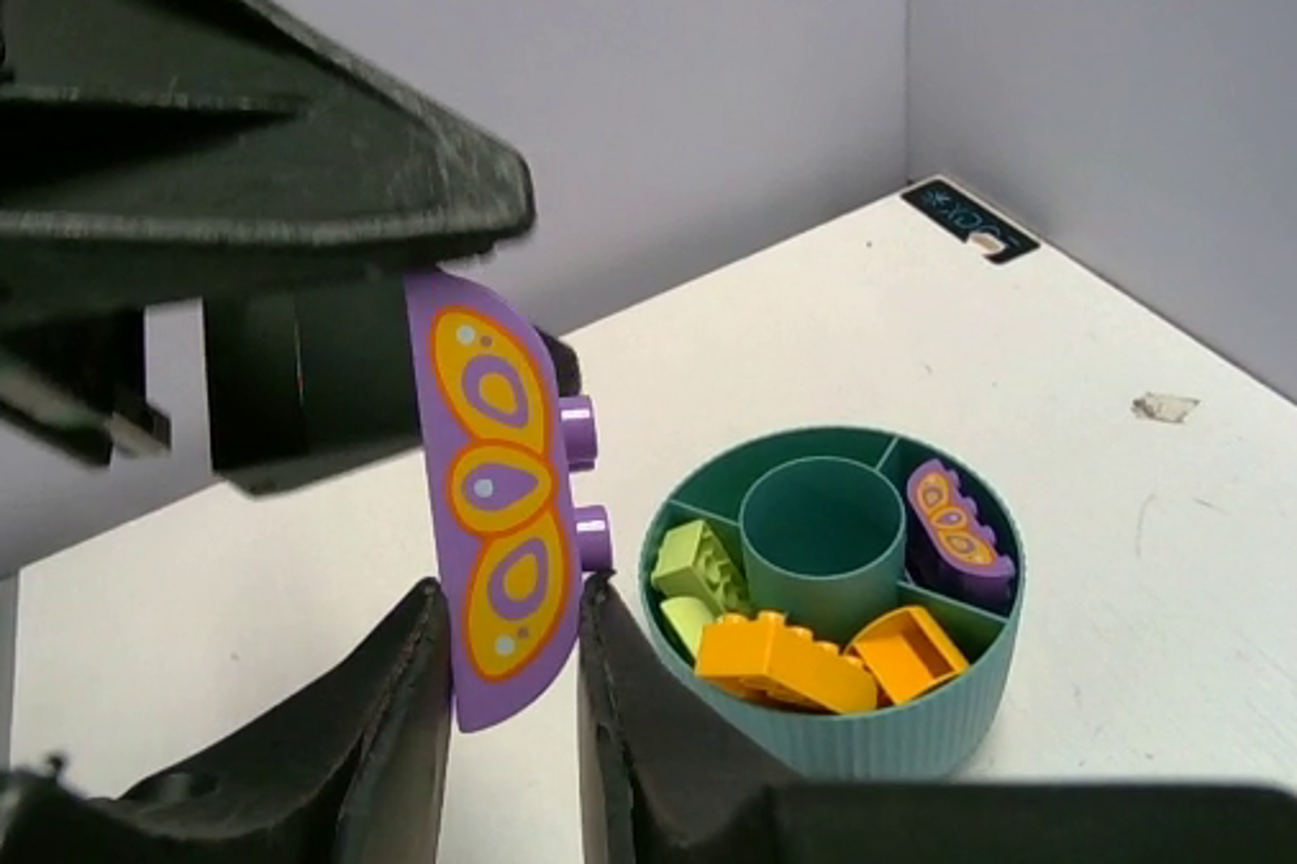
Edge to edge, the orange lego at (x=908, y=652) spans 3 cm.
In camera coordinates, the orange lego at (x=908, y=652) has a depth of 38 cm.
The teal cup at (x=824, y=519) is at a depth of 41 cm.
